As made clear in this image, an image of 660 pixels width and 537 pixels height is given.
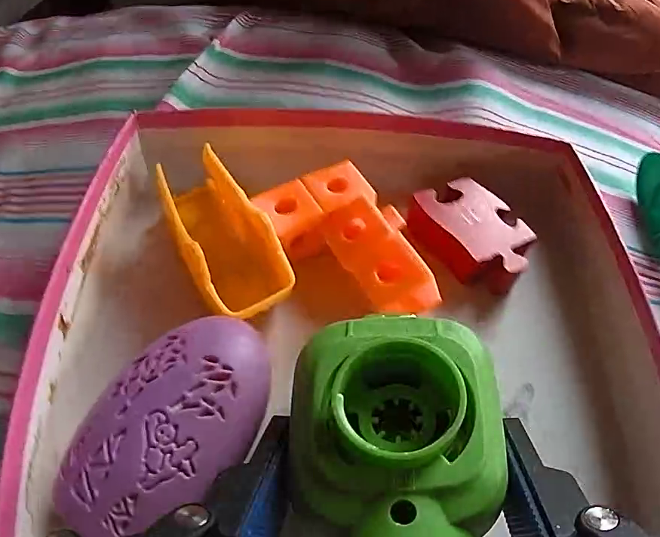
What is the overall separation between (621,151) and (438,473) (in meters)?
0.257

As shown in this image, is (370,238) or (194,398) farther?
(370,238)

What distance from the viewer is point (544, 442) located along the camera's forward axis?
5.09 inches

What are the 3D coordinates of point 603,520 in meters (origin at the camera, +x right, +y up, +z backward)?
(0.049, -0.046, -0.065)

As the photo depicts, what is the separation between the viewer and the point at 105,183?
155 millimetres

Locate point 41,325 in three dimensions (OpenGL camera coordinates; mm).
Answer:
(-85, -14, -116)

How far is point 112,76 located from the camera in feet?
0.818

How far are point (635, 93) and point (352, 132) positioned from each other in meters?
0.289

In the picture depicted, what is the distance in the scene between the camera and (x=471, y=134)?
181 millimetres

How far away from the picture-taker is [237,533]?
7.2 cm

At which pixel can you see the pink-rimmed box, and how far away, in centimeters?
(624,246), 14.3 centimeters

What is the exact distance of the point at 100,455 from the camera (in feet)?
0.317

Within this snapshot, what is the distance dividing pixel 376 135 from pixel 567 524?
0.153 meters

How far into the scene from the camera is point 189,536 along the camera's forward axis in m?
0.071

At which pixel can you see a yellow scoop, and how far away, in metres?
(223, 238), 0.149 metres

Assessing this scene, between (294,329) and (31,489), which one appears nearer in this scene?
(31,489)

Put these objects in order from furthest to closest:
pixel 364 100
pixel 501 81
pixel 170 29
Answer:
1. pixel 170 29
2. pixel 501 81
3. pixel 364 100

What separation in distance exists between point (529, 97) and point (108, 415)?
0.281 m

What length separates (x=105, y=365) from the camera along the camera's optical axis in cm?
13.9
